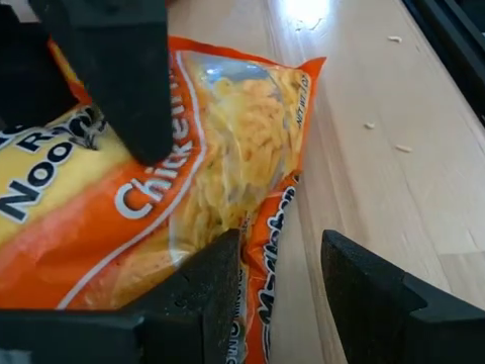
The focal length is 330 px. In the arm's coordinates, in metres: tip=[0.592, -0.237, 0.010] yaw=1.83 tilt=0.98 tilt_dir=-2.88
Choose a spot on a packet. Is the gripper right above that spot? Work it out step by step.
Packet: pixel (85, 212)
Going straight down, the gripper lands at: (278, 244)
Error right in the image ≈ -0.053 m
Error up in the image ≈ -0.004 m
Image right, in the arm's axes = (cos(yaw), sin(yaw)) = (cos(1.83), sin(1.83)) = (-0.256, 0.967)
Image up, in the arm's axes = (-sin(yaw), cos(yaw)) = (-0.967, -0.256)
Move = error right × image right + error up × image up = -0.053 × (-0.256, 0.967) + (-0.004) × (-0.967, -0.256) = (0.017, -0.050) m
Target = tip + move = (0.592, -0.237) + (0.017, -0.050) = (0.609, -0.287) m
Length of the move = √(0.017² + (-0.050)²) = 0.053 m
Lined up (within 0.02 m)? 0.053 ≥ 0.02, so no
